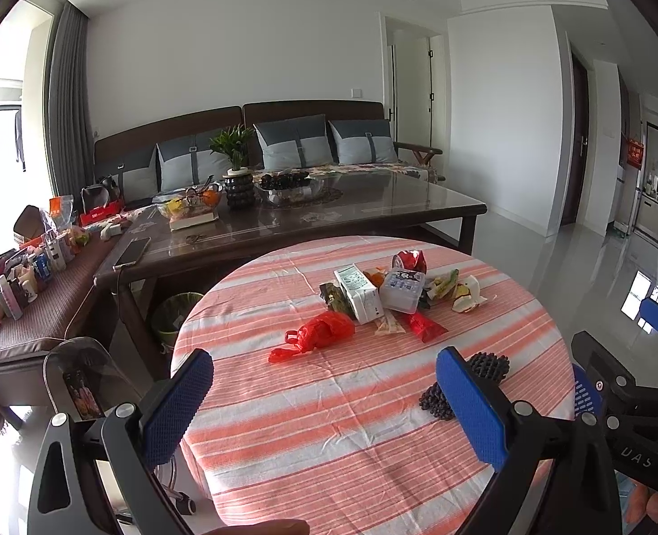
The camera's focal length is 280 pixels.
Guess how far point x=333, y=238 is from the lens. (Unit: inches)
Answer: Approx. 28.0 in.
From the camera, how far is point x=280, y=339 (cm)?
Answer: Approx. 38.9 cm.
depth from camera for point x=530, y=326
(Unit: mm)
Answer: Approx. 377 mm.
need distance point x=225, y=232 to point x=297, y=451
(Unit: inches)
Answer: Approx. 23.8 in.
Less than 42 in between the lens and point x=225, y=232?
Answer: Yep.
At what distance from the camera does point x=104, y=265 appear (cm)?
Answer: Approx. 56.9 cm.
